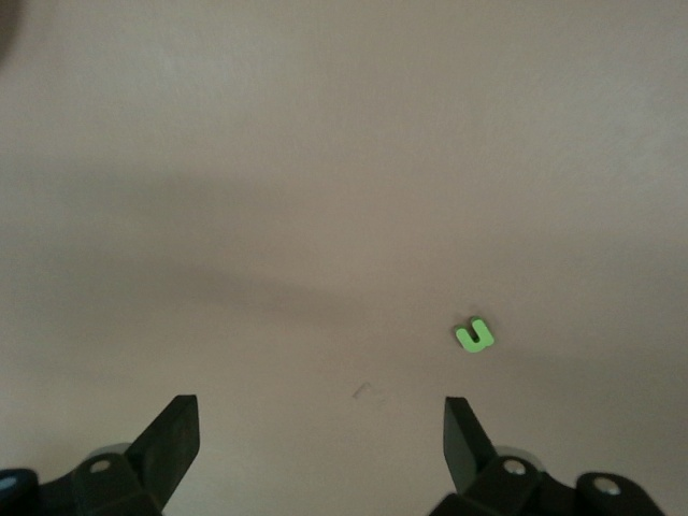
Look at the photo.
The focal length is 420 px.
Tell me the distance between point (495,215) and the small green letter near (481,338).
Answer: ~9.5 cm
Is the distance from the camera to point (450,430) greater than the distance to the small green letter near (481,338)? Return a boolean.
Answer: false
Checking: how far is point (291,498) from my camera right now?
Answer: ~39.7 cm
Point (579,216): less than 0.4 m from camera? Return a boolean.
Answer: true
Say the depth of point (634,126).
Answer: ~27.8 cm
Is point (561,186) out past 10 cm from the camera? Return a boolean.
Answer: true
